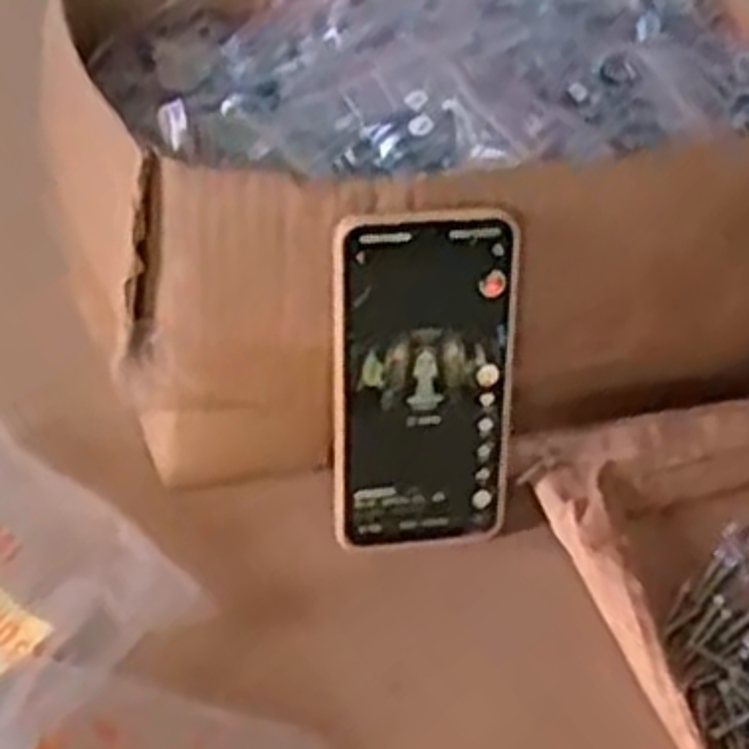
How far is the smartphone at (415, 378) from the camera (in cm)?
59.5
